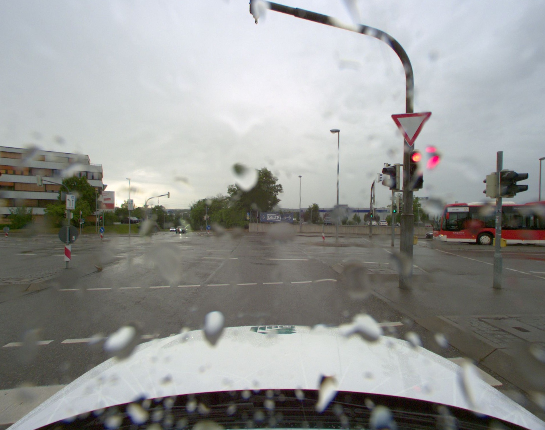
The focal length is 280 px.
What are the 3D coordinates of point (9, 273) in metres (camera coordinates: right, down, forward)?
(-8.76, 1.91, 9.10)

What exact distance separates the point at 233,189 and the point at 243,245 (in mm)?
40537

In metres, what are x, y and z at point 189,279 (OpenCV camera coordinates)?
(-2.23, 1.72, 7.43)

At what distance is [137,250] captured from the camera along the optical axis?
57.6ft

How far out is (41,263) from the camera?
331 inches

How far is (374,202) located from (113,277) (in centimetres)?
2810

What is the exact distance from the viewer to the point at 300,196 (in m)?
39.4

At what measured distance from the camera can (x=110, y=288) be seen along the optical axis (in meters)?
6.67

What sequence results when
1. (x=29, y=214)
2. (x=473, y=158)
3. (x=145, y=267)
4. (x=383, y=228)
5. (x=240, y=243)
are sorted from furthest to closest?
(x=29, y=214) > (x=383, y=228) > (x=240, y=243) > (x=145, y=267) > (x=473, y=158)

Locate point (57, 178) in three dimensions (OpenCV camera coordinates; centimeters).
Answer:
(-4518, -746, 5801)

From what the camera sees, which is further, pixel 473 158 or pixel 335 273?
pixel 335 273

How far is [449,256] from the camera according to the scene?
43.0 ft

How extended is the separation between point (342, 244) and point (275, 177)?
33.4 metres

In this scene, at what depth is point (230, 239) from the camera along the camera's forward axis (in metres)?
26.6

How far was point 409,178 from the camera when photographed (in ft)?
20.3

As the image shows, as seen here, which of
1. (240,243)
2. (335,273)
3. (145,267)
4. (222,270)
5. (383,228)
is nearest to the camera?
(335,273)

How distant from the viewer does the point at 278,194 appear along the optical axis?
52005 mm

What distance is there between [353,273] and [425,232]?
29041 millimetres

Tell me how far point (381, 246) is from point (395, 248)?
1.03 m

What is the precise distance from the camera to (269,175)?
4963 cm

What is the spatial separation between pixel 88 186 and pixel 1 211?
16.8 meters

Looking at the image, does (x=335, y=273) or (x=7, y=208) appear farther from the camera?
(x=7, y=208)
